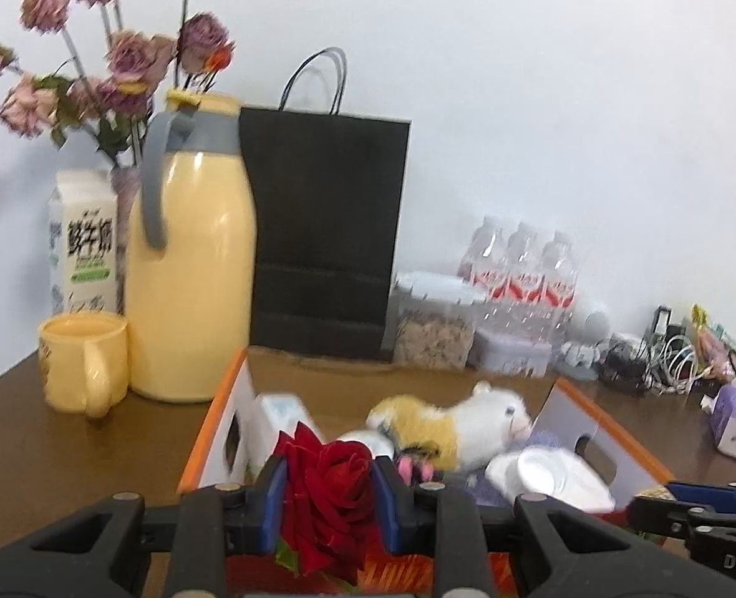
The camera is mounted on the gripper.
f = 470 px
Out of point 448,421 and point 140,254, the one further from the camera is point 140,254.
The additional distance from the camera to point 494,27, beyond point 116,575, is 57.2 cm.
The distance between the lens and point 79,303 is 47.0 cm.
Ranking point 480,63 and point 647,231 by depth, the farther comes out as point 647,231.
